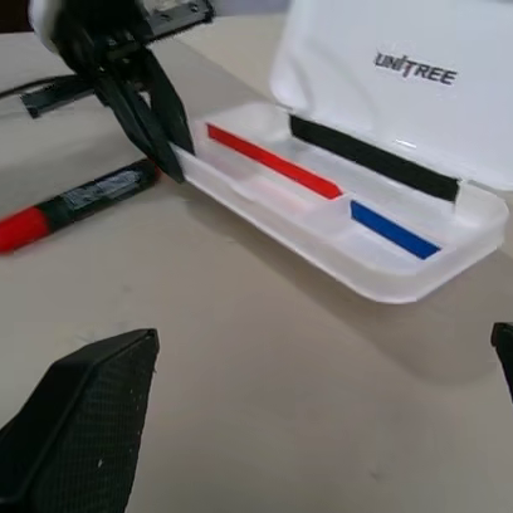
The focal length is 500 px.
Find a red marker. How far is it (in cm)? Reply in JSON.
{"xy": [73, 206], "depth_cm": 29.6}
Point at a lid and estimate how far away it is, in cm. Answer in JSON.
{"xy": [473, 88], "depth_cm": 25.6}
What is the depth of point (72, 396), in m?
0.07
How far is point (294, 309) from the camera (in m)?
0.24
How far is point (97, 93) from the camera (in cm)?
28.7
